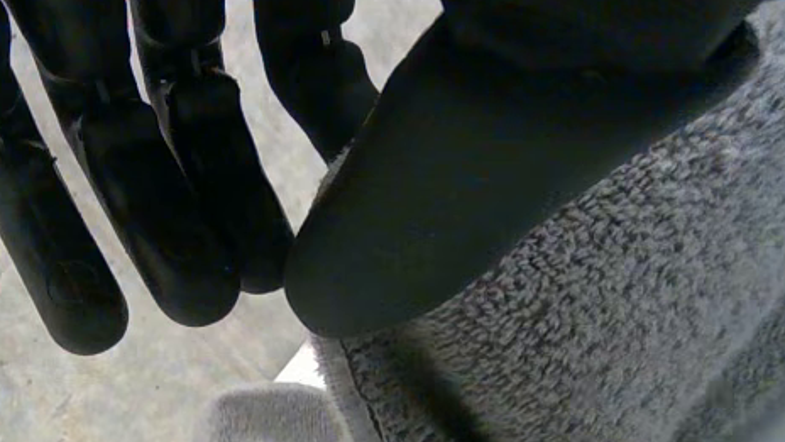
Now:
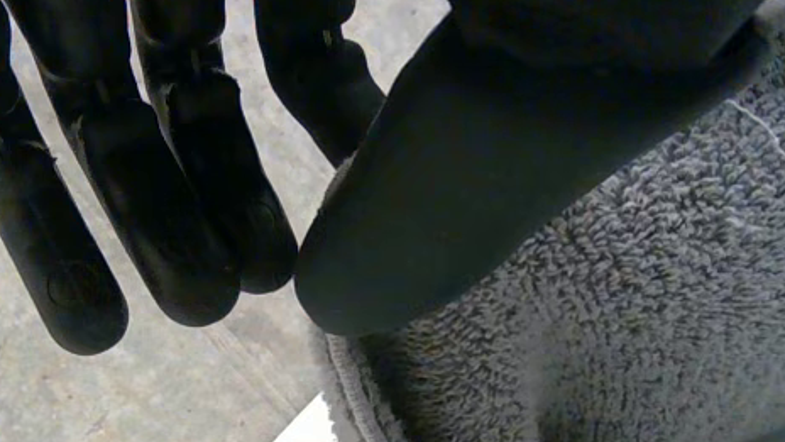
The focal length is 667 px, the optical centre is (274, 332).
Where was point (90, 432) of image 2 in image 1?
[54, 417]
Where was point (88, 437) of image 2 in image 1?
[53, 422]
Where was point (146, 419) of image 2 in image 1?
[112, 399]
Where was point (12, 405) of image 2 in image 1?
out of view
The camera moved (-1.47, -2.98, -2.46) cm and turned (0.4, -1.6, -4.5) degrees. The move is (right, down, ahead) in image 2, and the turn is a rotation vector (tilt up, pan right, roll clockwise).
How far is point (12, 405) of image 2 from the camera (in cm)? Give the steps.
In image 1: out of view, so can't triangulate
Depth by eye ≈ 63.9 cm
